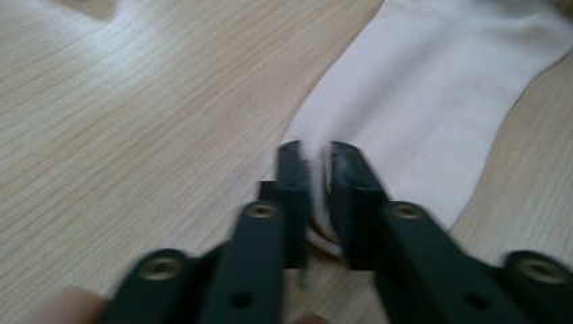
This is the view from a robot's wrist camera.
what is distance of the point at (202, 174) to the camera 11.5 cm.
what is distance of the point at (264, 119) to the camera 12.8 cm.
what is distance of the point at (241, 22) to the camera 15.4 cm.
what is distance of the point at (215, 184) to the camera 11.3 cm.
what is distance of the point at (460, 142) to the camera 11.2 cm.
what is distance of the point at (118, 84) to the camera 13.3 cm.
